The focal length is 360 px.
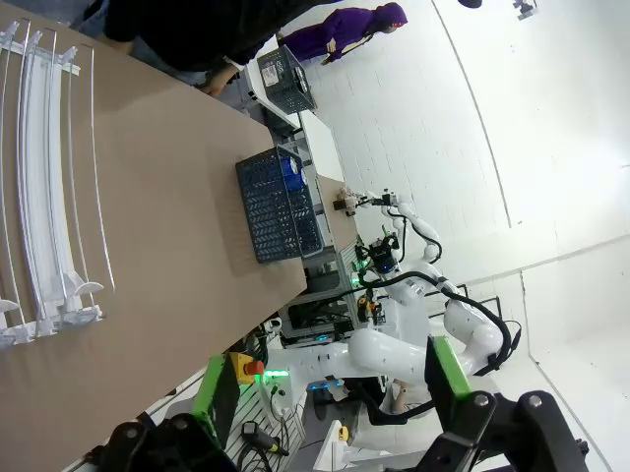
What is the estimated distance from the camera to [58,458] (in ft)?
0.885

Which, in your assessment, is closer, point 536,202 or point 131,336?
point 131,336

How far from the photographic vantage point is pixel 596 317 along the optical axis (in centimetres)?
308.4

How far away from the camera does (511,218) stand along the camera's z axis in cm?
330.4

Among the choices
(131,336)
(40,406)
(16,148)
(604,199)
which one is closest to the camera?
(40,406)

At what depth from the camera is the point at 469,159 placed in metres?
3.374

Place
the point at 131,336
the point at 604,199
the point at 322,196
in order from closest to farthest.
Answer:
1. the point at 131,336
2. the point at 322,196
3. the point at 604,199

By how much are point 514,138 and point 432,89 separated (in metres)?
0.995

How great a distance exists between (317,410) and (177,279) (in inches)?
129.62

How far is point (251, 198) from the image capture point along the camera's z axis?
895 mm

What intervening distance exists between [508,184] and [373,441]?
2.880 m

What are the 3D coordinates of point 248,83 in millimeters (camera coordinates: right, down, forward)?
(-248, -589, 1224)

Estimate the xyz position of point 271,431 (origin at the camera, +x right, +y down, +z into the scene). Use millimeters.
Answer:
(-135, 581, 986)

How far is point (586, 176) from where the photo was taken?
9.789 feet

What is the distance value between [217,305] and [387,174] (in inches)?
126.16

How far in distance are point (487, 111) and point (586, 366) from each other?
2793 mm

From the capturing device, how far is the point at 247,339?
3.334ft

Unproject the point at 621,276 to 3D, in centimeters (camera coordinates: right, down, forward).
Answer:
(344.2, 39.4, 294.3)

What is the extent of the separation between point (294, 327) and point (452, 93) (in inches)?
110.75

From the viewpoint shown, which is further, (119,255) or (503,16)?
(503,16)

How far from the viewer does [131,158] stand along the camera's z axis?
0.528 m

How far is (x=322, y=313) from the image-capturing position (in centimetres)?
290.7
